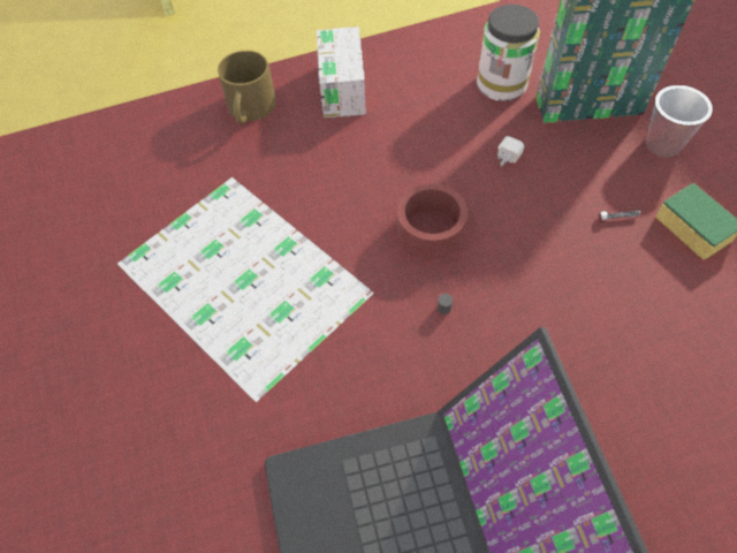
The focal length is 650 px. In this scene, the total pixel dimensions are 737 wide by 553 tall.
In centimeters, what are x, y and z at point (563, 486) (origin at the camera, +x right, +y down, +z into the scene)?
(18.1, 19.5, 60.2)

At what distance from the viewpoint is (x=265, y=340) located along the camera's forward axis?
842 mm

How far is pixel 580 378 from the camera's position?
802 mm

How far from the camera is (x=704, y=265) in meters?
0.88

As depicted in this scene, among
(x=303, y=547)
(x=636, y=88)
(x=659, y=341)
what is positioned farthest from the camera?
(x=636, y=88)

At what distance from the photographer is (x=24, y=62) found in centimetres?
208.9

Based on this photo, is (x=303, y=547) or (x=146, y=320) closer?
(x=303, y=547)

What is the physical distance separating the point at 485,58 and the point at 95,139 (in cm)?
63.1

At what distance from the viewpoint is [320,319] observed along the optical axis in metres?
0.86

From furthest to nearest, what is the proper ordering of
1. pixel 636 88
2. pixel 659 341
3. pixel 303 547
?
pixel 636 88 > pixel 659 341 > pixel 303 547

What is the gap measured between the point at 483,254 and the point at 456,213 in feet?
0.22

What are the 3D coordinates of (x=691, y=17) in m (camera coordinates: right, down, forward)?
(0.569, -0.456, 1.146)

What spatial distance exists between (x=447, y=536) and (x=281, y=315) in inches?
13.56

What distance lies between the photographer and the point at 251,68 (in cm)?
105.3

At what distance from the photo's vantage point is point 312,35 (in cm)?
211.6

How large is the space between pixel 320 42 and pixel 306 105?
0.331 ft

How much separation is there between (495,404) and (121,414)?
1.486 ft

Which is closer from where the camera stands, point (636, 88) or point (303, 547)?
point (303, 547)

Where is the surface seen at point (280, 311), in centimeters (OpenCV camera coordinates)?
(-11.8, 4.7, 86.4)

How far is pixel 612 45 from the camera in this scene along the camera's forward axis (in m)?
0.91

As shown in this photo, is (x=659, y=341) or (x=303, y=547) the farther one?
(x=659, y=341)

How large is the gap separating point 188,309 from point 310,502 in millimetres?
310

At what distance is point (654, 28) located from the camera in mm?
886
